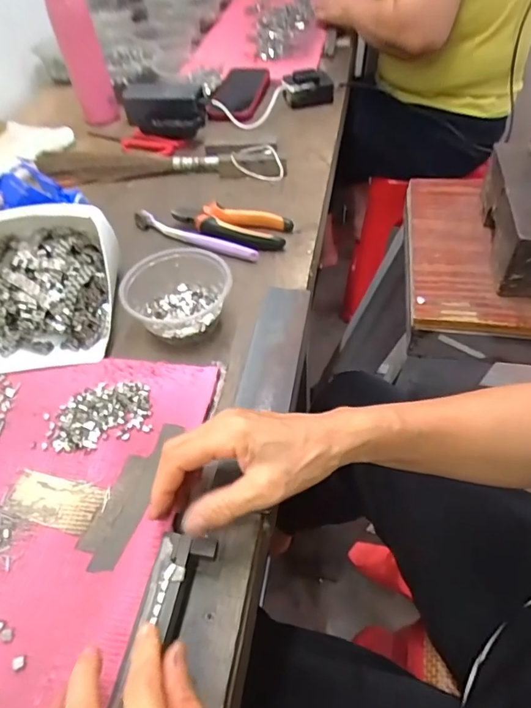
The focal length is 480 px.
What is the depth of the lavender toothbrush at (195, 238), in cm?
59.2
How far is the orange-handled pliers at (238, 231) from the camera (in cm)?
59.1
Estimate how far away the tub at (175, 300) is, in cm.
49.1
